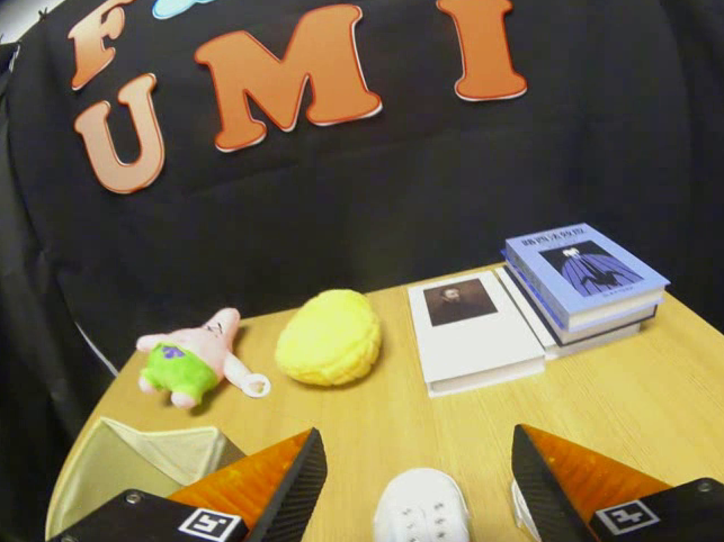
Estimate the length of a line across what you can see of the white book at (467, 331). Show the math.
True span ≈ 15.2 cm
Endpoints: (418, 342), (523, 319)
Span in pixels = √((523 − 418)² + (342 − 319)²) = 107 px
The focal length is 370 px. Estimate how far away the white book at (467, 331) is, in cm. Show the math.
Distance from the camera = focal length × true span ÷ span in pixels = 370 × 15.2 ÷ 107 = 52.6 cm
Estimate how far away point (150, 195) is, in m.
0.67
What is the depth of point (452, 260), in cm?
82.9
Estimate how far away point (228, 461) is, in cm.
23.7
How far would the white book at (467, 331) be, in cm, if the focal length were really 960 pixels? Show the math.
Distance from the camera = focal length × true span ÷ span in pixels = 960 × 15.2 ÷ 107 = 136.4 cm
